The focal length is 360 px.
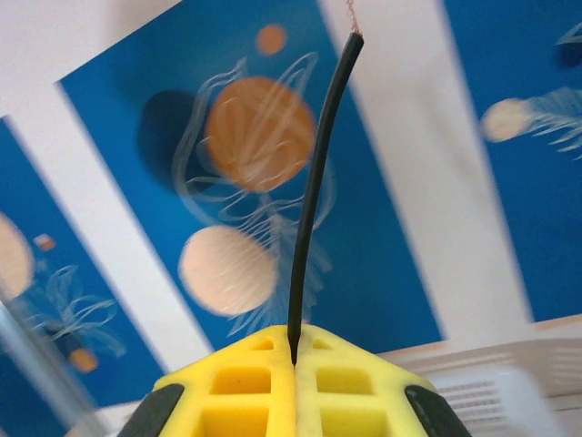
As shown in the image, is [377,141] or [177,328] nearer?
[377,141]

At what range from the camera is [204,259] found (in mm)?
615

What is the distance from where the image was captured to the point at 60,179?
618 mm

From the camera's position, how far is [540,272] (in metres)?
0.502

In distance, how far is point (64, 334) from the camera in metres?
0.758

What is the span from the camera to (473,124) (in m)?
0.453

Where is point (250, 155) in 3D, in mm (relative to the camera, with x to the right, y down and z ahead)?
(-57, -94, 531)

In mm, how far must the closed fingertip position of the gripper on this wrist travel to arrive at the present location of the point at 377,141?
432

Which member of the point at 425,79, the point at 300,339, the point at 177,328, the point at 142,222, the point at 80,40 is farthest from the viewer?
the point at 177,328

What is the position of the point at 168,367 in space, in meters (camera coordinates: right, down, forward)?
(-0.249, 0.307, 0.734)

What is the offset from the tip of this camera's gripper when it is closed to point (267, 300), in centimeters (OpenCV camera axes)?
(-3.8, 10.8, 52.4)

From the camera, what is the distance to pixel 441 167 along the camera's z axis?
1.574ft

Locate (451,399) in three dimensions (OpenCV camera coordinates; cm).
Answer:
(24.4, 27.2, 53.3)

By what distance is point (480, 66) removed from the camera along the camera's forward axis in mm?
429

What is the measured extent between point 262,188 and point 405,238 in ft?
0.740

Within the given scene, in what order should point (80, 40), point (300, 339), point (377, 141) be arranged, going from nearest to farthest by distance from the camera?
point (300, 339), point (377, 141), point (80, 40)

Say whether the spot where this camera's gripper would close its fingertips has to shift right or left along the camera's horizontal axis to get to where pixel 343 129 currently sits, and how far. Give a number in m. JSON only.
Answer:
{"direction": "right", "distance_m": 0.073}

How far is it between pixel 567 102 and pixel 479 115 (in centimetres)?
9.6

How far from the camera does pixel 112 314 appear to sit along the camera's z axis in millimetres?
707

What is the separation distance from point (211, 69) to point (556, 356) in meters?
0.667

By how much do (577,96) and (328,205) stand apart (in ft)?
1.080

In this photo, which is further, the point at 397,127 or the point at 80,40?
the point at 80,40

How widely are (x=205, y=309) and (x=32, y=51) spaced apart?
49.8 cm

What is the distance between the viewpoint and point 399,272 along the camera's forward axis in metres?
0.548

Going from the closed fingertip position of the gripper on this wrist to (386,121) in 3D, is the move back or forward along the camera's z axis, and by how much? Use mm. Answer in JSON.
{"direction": "forward", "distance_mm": 380}

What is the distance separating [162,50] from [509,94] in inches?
18.23

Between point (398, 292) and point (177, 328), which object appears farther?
point (177, 328)
